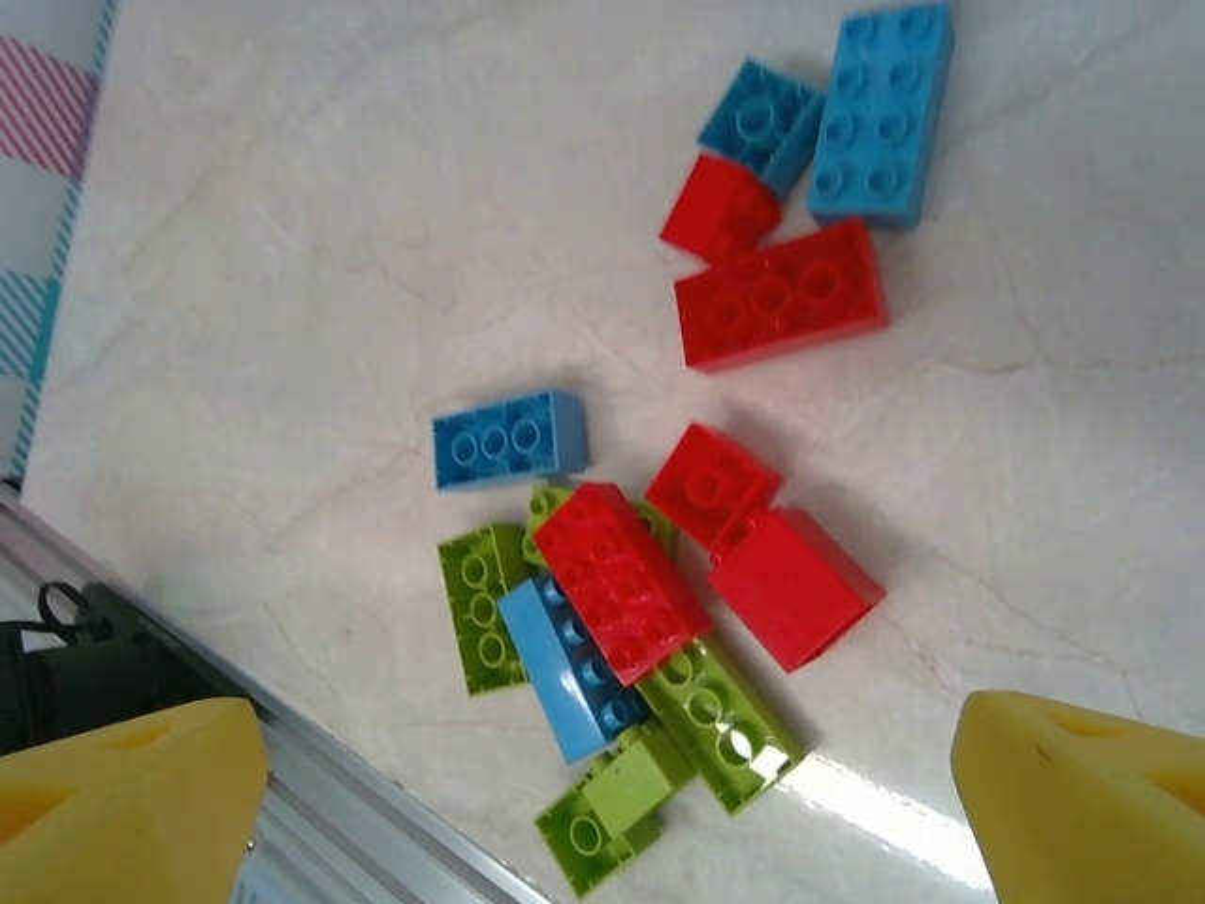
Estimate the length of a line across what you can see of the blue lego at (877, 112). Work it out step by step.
Actual span ≈ 3.4 cm
Edges: (827, 103), (936, 124)
Apparent span = sqrt((936 - 827)^2 + (124 - 103)^2) = 111 px
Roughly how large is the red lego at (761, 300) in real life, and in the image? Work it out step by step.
Actual span ≈ 6.5 cm
Edges: (681, 322), (876, 270)
Apparent span = sqrt((876 - 681)^2 + (322 - 270)^2) = 202 px
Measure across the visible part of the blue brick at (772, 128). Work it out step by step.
Actual span ≈ 3.6 cm
Edges: (723, 97), (812, 153)
Apparent span = sqrt((812 - 723)^2 + (153 - 97)^2) = 105 px
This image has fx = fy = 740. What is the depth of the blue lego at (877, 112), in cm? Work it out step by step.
Depth = focal length * actual span / apparent span = 740 * 3.4 / 111 = 22.7 cm
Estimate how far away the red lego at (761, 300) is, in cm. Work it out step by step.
Depth = focal length * actual span / apparent span = 740 * 6.5 / 202 = 23.8 cm
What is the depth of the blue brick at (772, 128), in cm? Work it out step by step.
Depth = focal length * actual span / apparent span = 740 * 3.6 / 105 = 25.4 cm
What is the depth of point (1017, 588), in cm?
21.3
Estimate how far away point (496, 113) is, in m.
0.34
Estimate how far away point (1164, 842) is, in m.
0.06
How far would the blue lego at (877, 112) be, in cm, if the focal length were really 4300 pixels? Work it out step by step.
Depth = focal length * actual span / apparent span = 4300 * 3.4 / 111 = 131.7 cm
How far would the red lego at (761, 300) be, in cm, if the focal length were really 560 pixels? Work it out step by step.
Depth = focal length * actual span / apparent span = 560 * 6.5 / 202 = 18.0 cm
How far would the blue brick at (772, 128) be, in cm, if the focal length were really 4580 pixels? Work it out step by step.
Depth = focal length * actual span / apparent span = 4580 * 3.6 / 105 = 157.0 cm
